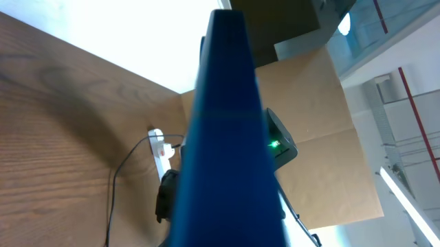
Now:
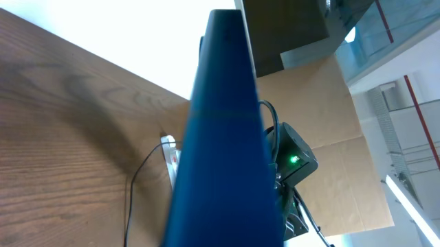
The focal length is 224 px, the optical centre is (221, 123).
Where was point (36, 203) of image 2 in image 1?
[5, 199]
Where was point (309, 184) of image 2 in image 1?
[299, 176]
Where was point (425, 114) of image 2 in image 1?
[419, 107]
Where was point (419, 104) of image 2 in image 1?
[413, 96]
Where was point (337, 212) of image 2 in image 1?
[328, 204]
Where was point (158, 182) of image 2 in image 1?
[145, 175]
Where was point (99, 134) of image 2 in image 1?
[79, 127]
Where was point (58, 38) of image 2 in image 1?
[32, 28]
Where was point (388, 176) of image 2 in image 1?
[382, 168]
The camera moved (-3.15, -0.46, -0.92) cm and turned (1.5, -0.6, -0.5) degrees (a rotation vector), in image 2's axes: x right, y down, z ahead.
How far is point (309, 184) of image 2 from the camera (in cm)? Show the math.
Match in image 1: (299, 176)
Lens distortion: small
Without the rotation = (299, 176) rotated by (-1.5, 0.6, 0.5) degrees = (302, 183)
Shift in x = 302 − 309 = -7 px, too small to triangulate
Estimated depth ≈ 104.3 cm
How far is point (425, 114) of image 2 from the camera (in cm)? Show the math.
Match in image 1: (419, 107)
Lens distortion: small
Without the rotation = (419, 107) rotated by (-1.5, 0.6, 0.5) degrees = (423, 115)
Shift in x = 423 − 425 = -2 px, too small to triangulate
Estimated depth ≈ 262.7 cm
